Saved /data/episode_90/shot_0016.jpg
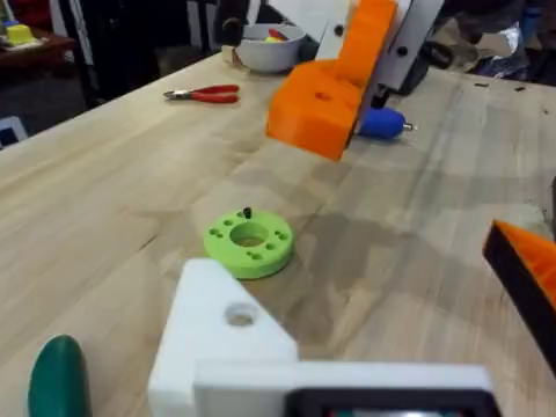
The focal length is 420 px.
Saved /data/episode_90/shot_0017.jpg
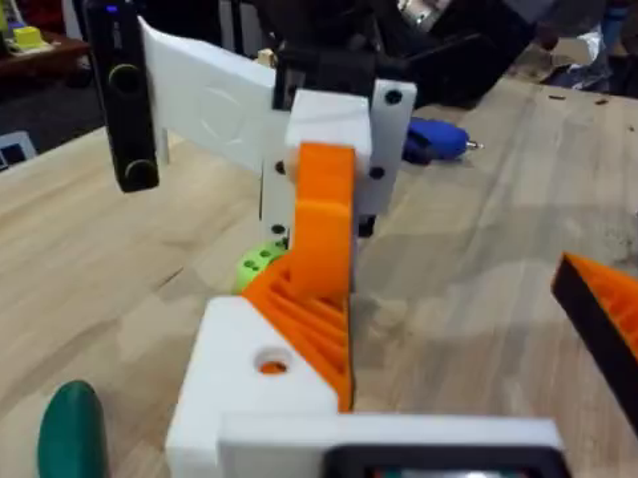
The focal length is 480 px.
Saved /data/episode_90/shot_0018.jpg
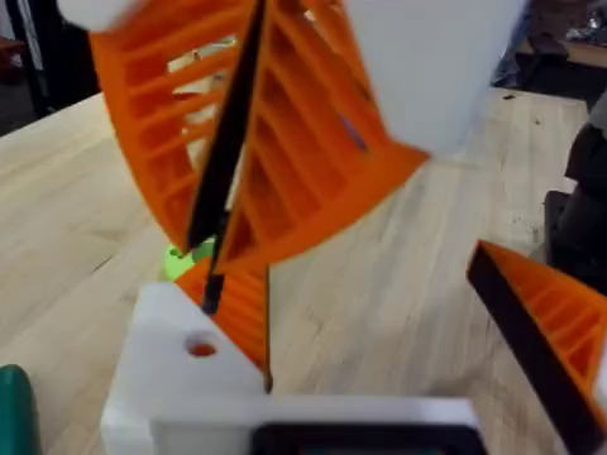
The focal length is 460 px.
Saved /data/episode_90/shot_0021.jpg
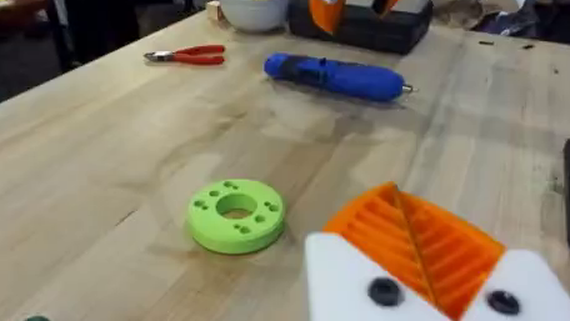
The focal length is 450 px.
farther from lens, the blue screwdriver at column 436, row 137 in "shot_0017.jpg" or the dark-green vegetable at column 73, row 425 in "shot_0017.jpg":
The blue screwdriver
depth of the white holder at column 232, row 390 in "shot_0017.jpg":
4.9 in
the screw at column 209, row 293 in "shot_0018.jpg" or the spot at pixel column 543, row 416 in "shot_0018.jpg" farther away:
The spot at pixel column 543, row 416 in "shot_0018.jpg"
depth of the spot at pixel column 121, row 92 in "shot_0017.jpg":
11.4 in
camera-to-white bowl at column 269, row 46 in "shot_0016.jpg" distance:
31.8 in
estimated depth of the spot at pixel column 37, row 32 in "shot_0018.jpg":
92.5 in
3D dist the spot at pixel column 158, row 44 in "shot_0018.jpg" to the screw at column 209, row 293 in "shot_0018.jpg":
2.7 in
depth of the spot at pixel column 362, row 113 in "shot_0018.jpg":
4.1 in
